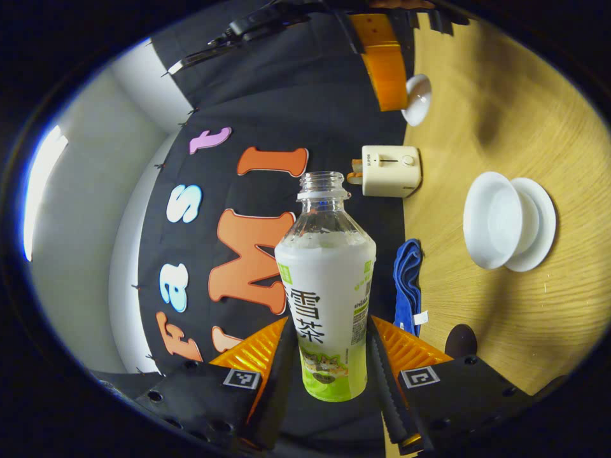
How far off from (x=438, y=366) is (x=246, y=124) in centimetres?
110.6

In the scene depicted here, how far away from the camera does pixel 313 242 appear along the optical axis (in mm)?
92

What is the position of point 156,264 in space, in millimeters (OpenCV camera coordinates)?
(-717, 183, 769)

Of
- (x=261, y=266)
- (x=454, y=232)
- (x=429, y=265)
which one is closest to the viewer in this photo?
(x=454, y=232)

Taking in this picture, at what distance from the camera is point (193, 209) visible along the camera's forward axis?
0.775 metres

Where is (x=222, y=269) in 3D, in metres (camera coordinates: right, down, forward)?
(-0.287, 0.154, 0.645)

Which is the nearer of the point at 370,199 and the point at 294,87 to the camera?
the point at 370,199

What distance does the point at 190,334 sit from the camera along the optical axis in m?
0.619

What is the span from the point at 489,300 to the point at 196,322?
0.850 m

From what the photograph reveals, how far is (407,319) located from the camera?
1.301ft

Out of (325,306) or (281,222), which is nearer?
(325,306)

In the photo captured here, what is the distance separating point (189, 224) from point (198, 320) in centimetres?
43.6

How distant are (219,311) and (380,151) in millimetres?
746

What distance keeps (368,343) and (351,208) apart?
1.925 ft

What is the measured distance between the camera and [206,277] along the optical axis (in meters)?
0.657

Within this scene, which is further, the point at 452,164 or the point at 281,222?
the point at 281,222

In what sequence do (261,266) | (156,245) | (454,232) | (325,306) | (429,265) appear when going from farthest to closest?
(156,245)
(261,266)
(429,265)
(454,232)
(325,306)

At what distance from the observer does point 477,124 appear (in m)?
0.166

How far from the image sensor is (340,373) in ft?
0.332

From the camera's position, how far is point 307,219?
10.3 centimetres

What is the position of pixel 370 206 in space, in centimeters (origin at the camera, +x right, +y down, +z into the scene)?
(21.7, -8.7, 65.3)

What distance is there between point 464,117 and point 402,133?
0.512 metres

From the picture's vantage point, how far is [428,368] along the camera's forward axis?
5.5cm
